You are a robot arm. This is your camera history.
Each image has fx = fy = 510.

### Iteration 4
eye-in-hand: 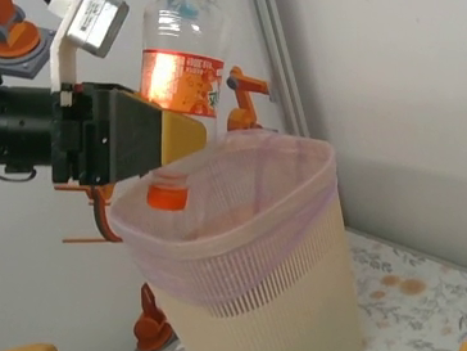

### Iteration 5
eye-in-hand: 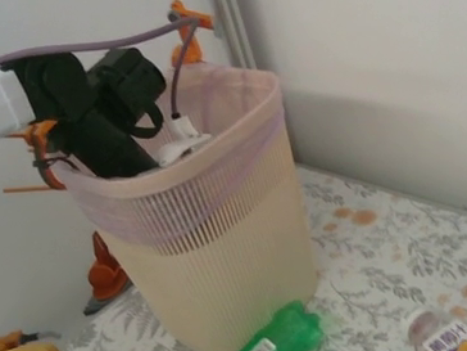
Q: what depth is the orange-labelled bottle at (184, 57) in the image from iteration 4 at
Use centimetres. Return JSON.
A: {"value_cm": 36.2}
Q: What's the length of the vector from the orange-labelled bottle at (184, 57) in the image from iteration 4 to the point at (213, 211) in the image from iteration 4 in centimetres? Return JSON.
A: {"value_cm": 41.1}
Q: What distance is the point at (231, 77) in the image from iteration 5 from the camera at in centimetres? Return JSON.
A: {"value_cm": 64.6}
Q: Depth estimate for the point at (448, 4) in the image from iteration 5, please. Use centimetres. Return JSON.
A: {"value_cm": 63.0}
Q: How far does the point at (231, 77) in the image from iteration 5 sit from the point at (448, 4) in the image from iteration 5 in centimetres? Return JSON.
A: {"value_cm": 29.0}
